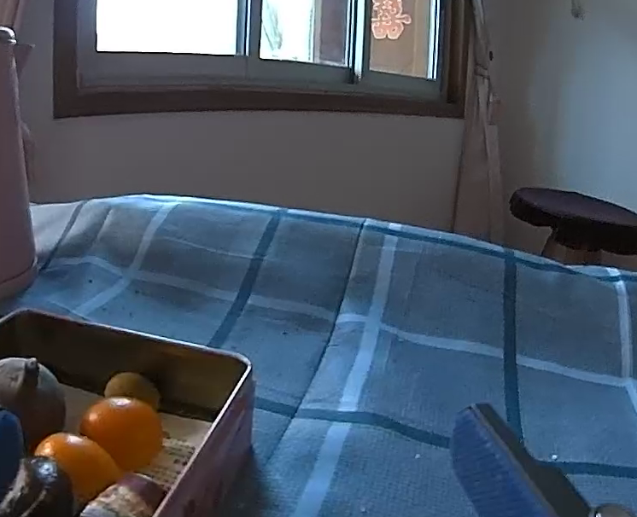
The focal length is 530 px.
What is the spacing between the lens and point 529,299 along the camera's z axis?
39.5cm

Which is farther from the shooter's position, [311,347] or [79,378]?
[311,347]

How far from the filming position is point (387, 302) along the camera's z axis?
39.8 centimetres

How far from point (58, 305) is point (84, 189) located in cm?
90.6

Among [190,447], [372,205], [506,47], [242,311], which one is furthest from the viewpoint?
[506,47]

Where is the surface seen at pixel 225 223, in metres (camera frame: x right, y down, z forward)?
(-0.082, -0.031, 0.459)

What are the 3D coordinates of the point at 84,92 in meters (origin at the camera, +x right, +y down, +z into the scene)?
(-0.536, -0.395, 1.093)

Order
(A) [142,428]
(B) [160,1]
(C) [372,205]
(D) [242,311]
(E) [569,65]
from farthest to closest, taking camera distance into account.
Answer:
(E) [569,65] → (C) [372,205] → (B) [160,1] → (D) [242,311] → (A) [142,428]

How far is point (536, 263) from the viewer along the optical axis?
1.373 feet

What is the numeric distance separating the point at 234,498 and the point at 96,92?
1.14 m

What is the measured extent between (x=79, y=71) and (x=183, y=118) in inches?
12.32

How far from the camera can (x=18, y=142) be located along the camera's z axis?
0.39 m

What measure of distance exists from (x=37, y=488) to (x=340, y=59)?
1.93 meters

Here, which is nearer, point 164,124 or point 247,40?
point 164,124

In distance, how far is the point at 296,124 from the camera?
1635 millimetres

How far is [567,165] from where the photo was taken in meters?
2.36

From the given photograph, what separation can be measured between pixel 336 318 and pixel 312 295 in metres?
0.03

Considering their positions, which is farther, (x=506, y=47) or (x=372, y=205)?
(x=506, y=47)

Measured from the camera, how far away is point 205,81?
139.1cm

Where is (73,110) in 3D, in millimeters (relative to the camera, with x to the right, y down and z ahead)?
(-561, -350, 1085)

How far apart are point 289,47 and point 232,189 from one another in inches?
22.10

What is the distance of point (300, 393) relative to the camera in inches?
12.19

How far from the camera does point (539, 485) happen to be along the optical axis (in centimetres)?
8.5
